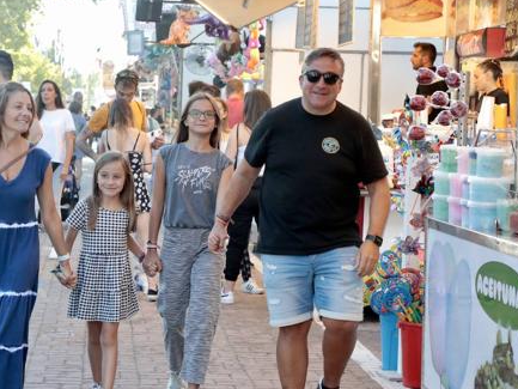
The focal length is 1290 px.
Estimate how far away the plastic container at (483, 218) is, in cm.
627.7
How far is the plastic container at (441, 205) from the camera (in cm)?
700.0
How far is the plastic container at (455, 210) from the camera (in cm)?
670.7
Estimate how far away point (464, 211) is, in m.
6.527
